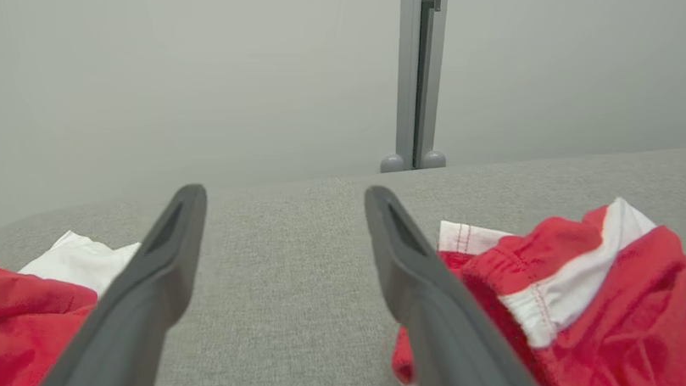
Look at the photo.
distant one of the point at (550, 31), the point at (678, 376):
The point at (550, 31)
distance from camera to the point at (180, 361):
23.0 cm
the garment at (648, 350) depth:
18.3 cm
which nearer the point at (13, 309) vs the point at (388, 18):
The point at (13, 309)
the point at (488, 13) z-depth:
60.7 cm
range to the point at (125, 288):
7.0 cm
